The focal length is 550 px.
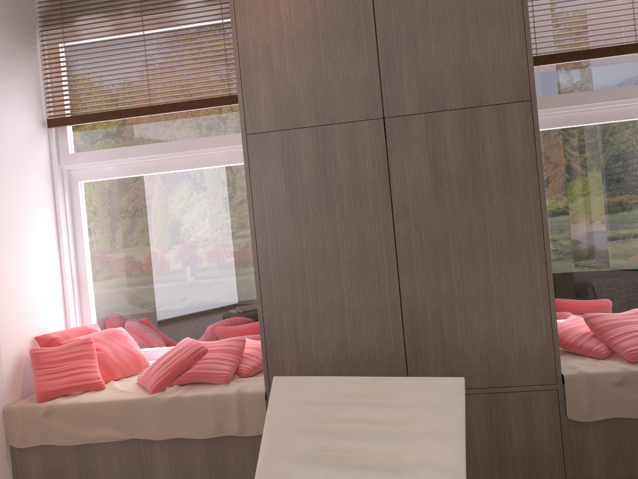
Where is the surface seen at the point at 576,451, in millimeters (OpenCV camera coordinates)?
(1189, 977, 2551)

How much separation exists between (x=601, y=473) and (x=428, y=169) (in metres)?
1.61

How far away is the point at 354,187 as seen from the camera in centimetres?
267

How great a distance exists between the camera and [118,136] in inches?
138

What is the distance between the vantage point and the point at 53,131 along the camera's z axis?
352 cm

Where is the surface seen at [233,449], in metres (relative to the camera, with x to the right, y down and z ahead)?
(-0.43, 1.05, 2.76)

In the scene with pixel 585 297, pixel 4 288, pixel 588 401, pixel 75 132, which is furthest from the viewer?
pixel 75 132

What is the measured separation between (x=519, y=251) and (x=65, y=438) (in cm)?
246

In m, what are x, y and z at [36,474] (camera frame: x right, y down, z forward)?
(-1.49, 1.23, 2.91)

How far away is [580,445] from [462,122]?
1587 mm

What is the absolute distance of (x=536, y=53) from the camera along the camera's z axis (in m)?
3.10

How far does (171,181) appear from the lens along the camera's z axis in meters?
3.54

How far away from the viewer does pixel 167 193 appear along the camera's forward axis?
3542mm

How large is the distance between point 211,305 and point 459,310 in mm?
1625

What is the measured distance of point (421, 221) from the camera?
2.63 m

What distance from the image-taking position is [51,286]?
3398 millimetres

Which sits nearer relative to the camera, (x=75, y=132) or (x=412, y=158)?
(x=412, y=158)

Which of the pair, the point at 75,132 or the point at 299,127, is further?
the point at 75,132

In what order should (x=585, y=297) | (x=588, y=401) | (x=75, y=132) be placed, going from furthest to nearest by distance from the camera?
(x=75, y=132)
(x=585, y=297)
(x=588, y=401)

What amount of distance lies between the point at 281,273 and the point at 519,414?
130 centimetres

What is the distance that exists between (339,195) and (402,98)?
0.55m

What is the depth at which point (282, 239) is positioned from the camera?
2715mm
